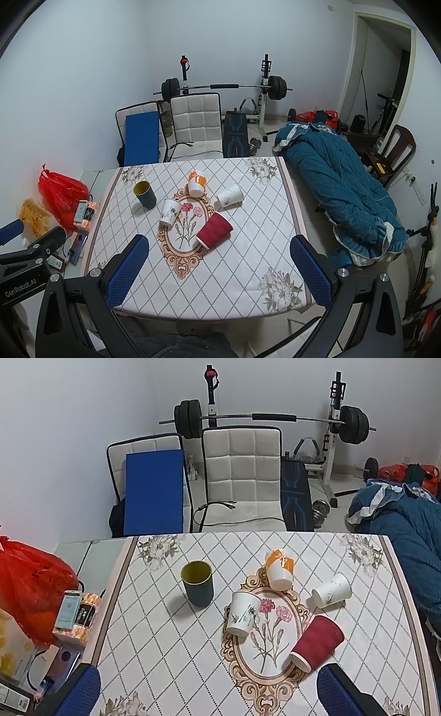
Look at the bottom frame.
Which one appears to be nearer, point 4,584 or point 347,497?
point 4,584

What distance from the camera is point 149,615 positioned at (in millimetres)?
641

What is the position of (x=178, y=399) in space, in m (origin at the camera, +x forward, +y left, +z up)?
(2.044, 0.338, 1.203)

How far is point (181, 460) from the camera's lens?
127.0 cm

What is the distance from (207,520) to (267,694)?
99.5cm

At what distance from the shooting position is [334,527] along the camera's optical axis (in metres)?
1.915

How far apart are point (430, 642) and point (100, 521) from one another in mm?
1863

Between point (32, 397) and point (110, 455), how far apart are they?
0.639 meters

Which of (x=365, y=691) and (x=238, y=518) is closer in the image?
(x=365, y=691)

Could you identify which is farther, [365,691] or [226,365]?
[226,365]

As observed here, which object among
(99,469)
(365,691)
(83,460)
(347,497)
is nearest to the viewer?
(365,691)

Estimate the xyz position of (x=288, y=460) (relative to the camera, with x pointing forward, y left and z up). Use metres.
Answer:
(2.230, -0.592, 0.687)

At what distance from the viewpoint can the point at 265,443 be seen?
4.221ft

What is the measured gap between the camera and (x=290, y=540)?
2.652 feet

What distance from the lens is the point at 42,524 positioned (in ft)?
2.586

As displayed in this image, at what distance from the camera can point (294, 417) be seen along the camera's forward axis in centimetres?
185.2

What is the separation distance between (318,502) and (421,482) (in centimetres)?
111.3

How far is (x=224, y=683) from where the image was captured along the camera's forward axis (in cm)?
50.4

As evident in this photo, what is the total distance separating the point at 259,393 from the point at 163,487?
1377 millimetres

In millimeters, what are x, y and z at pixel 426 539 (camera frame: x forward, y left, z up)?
(1316, -1300, 56)

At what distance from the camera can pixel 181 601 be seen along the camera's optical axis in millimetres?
666

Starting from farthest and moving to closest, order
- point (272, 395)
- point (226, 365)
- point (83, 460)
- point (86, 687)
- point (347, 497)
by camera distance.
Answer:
point (347, 497)
point (272, 395)
point (226, 365)
point (83, 460)
point (86, 687)

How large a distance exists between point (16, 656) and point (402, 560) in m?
1.807
